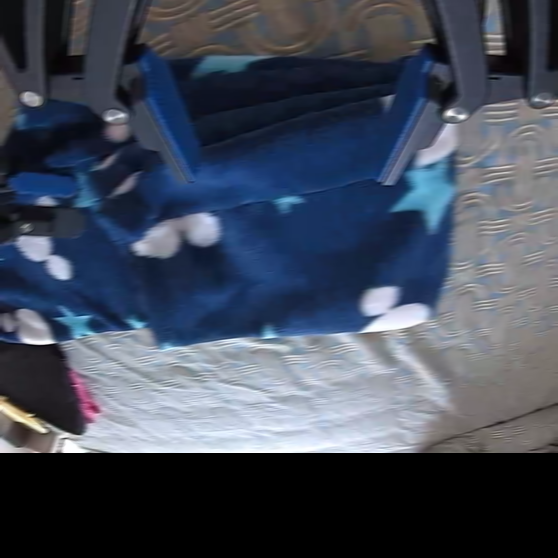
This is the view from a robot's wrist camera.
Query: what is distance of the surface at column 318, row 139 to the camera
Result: Approximately 15.8 cm.
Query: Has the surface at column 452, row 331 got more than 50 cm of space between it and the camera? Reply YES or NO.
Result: NO.
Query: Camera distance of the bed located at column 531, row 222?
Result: Approximately 25.1 cm.
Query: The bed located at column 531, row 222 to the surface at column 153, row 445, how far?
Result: Approximately 78.1 cm.
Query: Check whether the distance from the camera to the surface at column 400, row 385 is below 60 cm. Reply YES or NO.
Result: YES.
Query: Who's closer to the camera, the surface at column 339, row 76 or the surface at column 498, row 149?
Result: The surface at column 339, row 76.
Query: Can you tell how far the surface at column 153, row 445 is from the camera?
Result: Approximately 53.9 cm.
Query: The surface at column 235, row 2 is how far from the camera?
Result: Approximately 17.0 cm.
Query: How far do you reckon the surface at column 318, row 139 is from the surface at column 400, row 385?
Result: Approximately 37.4 cm.
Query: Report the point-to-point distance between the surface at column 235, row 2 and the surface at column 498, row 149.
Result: Approximately 23.4 cm.
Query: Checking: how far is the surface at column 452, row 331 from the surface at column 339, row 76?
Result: Approximately 31.1 cm.
